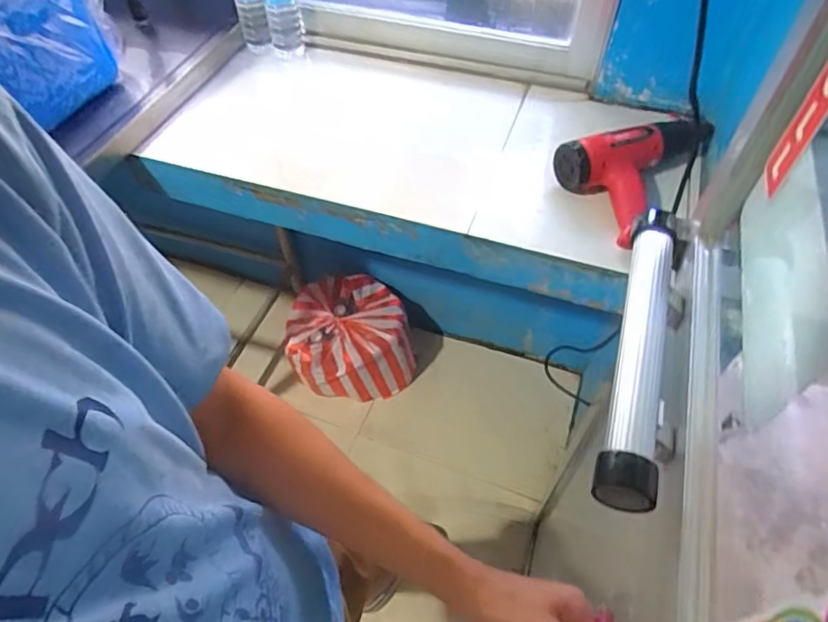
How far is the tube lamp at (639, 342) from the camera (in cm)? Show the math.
Opposite edges: (649, 209), (624, 511)
Actual size ≈ 26.2 cm
Apparent size = √((649 − 624)² + (511 − 209)²) = 303 px
Focal length ≈ 540 px
Distance from the camera = focal length × actual size ÷ apparent size = 540 × 26.2 ÷ 303 = 46.7 cm
